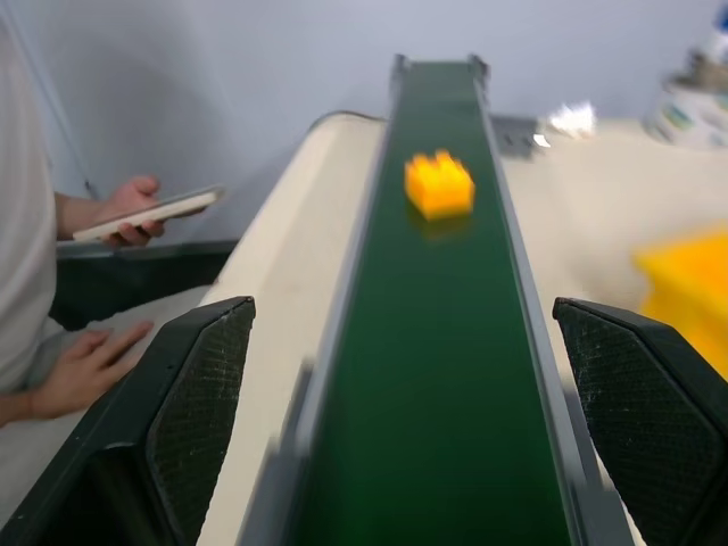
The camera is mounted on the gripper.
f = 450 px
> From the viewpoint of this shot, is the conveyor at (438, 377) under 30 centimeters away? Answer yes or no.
Yes
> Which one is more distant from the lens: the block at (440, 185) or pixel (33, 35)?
Pixel (33, 35)
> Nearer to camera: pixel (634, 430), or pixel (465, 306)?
Pixel (634, 430)
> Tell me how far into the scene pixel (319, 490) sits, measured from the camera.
12.4 centimeters
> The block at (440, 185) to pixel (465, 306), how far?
8.6 centimeters
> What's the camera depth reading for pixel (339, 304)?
19.1 centimeters
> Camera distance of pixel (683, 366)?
6.7 centimeters
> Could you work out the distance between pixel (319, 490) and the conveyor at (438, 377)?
5.7 centimeters
